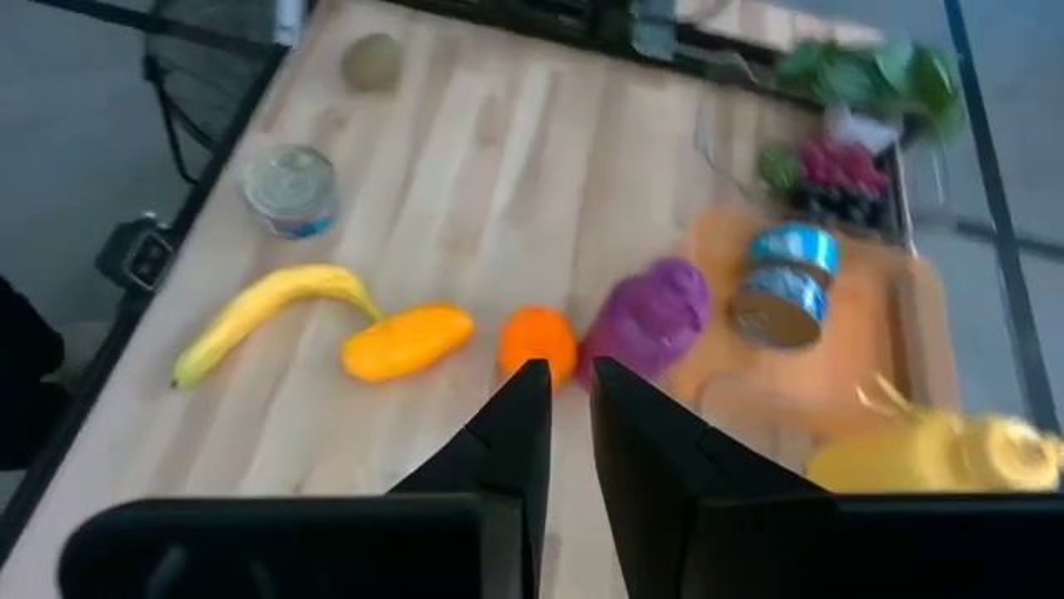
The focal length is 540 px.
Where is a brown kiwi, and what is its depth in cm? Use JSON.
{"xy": [371, 65], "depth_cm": 59.4}
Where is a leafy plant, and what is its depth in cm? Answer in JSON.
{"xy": [888, 77], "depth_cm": 56.0}
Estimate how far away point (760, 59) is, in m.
0.710
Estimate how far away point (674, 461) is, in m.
0.065
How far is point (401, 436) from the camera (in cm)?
46.7
